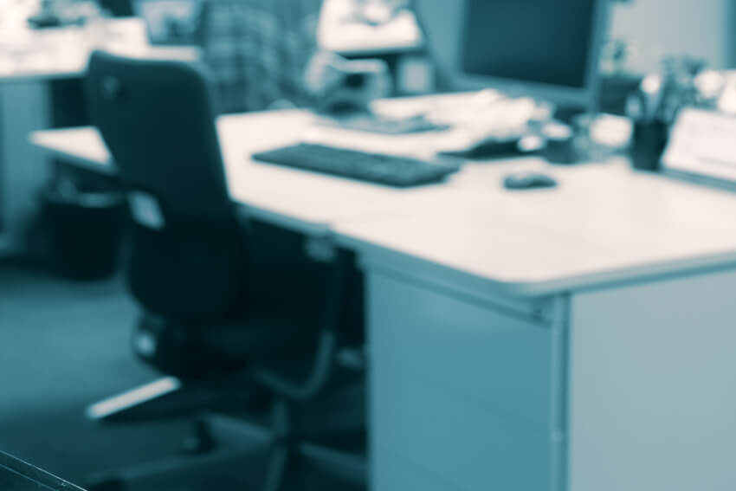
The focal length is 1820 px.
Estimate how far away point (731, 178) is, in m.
3.163
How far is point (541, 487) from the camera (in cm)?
282.3
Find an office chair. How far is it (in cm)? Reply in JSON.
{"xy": [215, 274], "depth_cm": 335.8}
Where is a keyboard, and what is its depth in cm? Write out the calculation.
Pixel: (358, 164)
Endpoints: (255, 153), (455, 171)
Size in the image = √((455 − 255)² + (171 − 153)²) = 201 px
Real size ≈ 38.0 cm
Depth = focal length × real size / size in the image = 1820 × 38.0 / 201 = 344.1 cm
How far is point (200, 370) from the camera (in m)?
3.485
